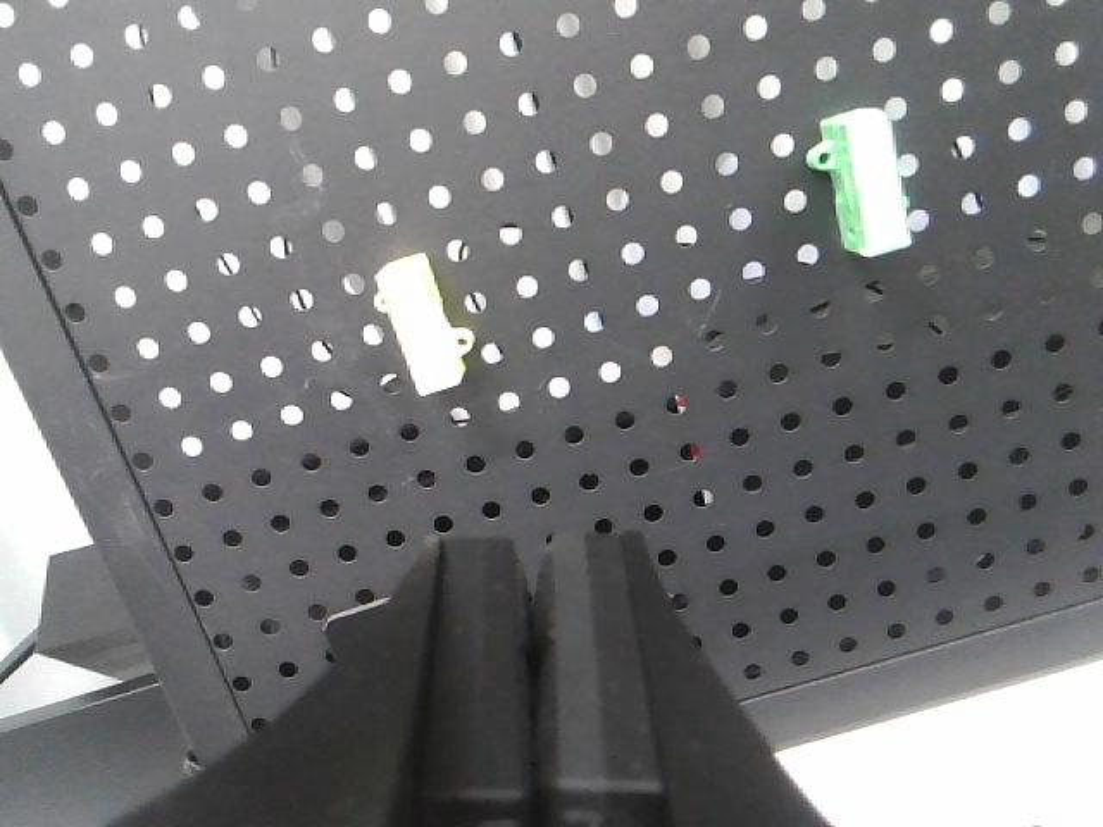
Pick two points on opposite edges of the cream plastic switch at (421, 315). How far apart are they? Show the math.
Real size ≈ 3.8 cm
Endpoints: (394, 260), (456, 385)
Size in the image = √((456 − 394)² + (385 − 260)²) = 140 px
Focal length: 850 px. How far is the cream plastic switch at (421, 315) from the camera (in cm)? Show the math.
Distance from the camera = focal length × real size / size in the image = 850 × 3.8 / 140 = 23.1 cm
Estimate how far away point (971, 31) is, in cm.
23.0
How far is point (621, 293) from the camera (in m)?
0.245
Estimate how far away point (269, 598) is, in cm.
26.6
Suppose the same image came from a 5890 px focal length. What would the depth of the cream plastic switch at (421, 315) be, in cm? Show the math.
Distance from the camera = focal length × real size / size in the image = 5890 × 3.8 / 140 = 159.9 cm
